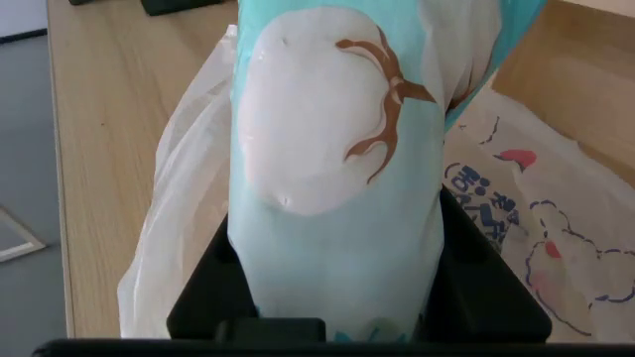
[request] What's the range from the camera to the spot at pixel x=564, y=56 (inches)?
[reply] about 13.4 in
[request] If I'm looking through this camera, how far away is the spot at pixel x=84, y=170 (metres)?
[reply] about 0.364 m
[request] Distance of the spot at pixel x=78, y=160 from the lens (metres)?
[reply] about 0.376 m
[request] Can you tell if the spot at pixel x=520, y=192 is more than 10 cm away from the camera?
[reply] yep
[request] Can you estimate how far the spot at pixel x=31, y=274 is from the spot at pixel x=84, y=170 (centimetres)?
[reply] about 129.6 cm
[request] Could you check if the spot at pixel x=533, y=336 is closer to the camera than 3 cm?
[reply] nope
